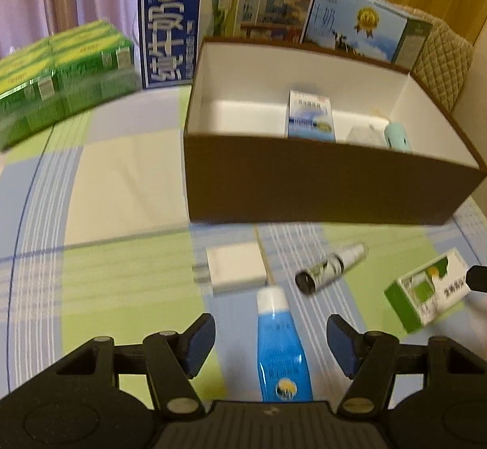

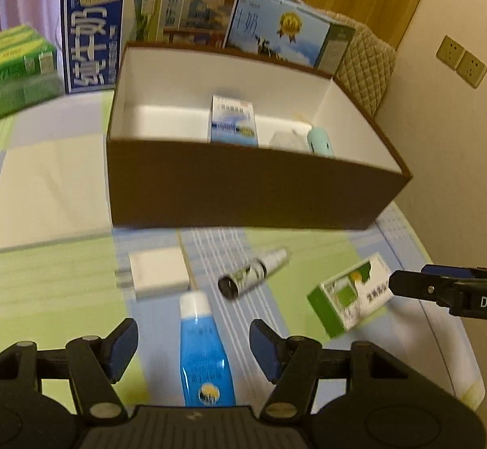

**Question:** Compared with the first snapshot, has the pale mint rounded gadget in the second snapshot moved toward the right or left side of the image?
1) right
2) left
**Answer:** 2

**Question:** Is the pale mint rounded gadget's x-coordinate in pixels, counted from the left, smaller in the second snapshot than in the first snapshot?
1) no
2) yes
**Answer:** 2

